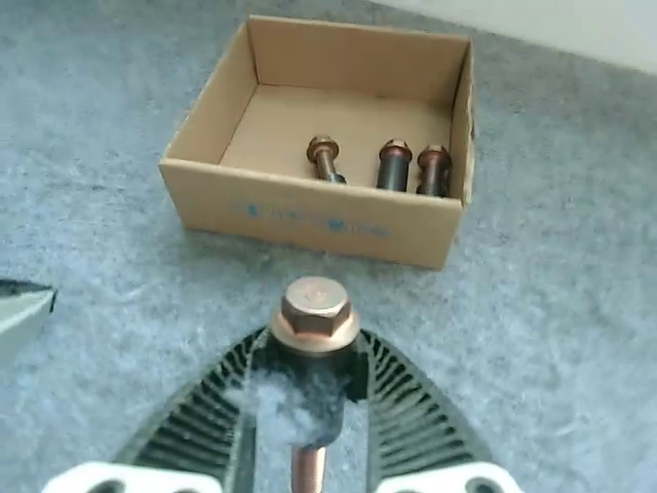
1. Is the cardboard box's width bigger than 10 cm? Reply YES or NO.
YES.
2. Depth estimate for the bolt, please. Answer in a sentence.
From the lens, the bolt is about 10.4 cm away.
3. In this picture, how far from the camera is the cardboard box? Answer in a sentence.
Measured from the camera, the cardboard box is 24.2 cm away.
